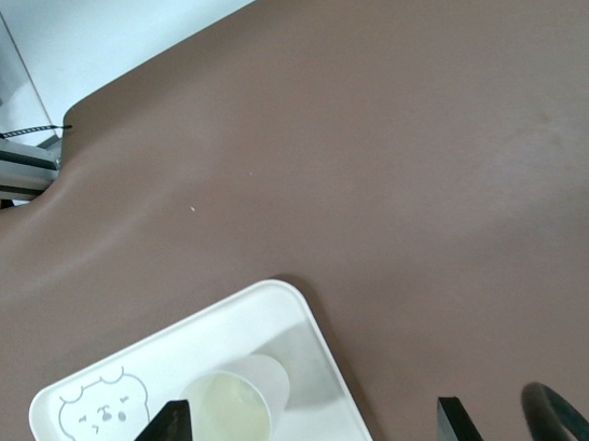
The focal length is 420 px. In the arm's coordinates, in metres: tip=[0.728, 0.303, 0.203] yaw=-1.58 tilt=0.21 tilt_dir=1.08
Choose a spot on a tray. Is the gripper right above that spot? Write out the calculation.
Tray: pixel (306, 348)
Going straight down, the gripper lands at: (370, 316)
Gap right in the picture ≈ -0.057 m
Gap up in the picture ≈ -0.029 m
Picture right, in the arm's axes = (cos(yaw), sin(yaw)) = (cos(-1.58), sin(-1.58)) = (-0.009, -1.000)
Picture up, in the arm's axes = (-sin(yaw), cos(yaw)) = (1.000, -0.009)
Move = gap right × picture right + gap up × picture up = -0.057 × (-0.009, -1.000) + (-0.029) × (1.000, -0.009) = (-0.028, 0.057) m
New position = tip + move = (0.728, 0.303) + (-0.028, 0.057) = (0.700, 0.360) m
Length of the move = √((-0.028)² + 0.057²) = 0.064 m
Lined up (within 0.02 m)? 0.064 ≥ 0.02, so no
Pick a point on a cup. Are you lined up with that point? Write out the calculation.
Cup: pixel (236, 408)
Going straight down, the gripper lands at: (370, 316)
Gap right in the picture ≈ -0.112 m
Gap up in the picture ≈ -0.075 m
Picture right, in the arm's axes = (cos(yaw), sin(yaw)) = (cos(-1.58), sin(-1.58)) = (-0.009, -1.000)
Picture up, in the arm's axes = (-sin(yaw), cos(yaw)) = (1.000, -0.009)
Move = gap right × picture right + gap up × picture up = -0.112 × (-0.009, -1.000) + (-0.075) × (1.000, -0.009) = (-0.074, 0.113) m
New position = tip + move = (0.728, 0.303) + (-0.074, 0.113) = (0.654, 0.416) m
Length of the move = √((-0.074)² + 0.113²) = 0.135 m
Lined up (within 0.02 m)? 0.135 ≥ 0.02, so no
